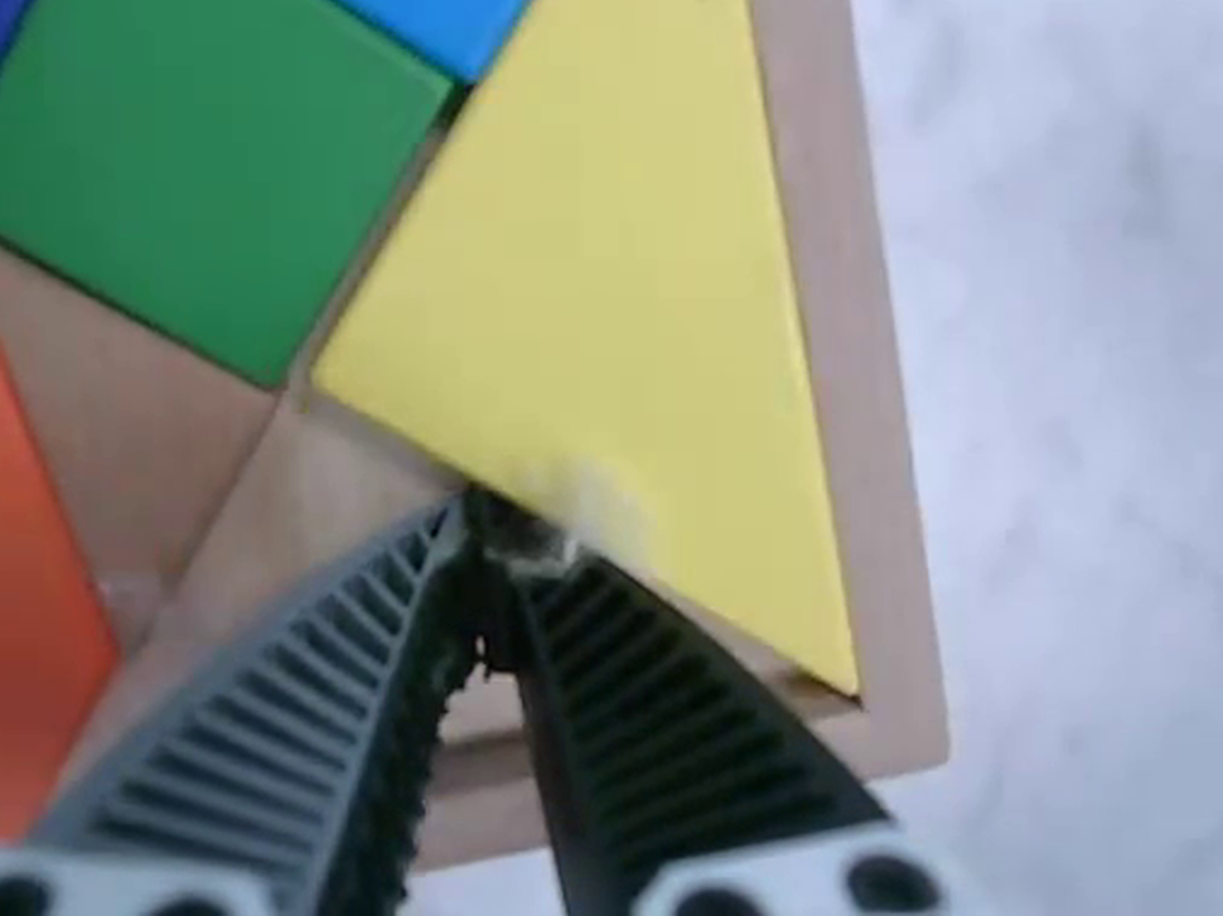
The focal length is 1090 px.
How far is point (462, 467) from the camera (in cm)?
11.5
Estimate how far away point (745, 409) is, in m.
0.115
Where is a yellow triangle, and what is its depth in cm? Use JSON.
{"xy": [571, 322], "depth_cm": 11.1}
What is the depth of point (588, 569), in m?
0.113
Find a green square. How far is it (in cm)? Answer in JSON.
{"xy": [194, 131], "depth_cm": 10.1}
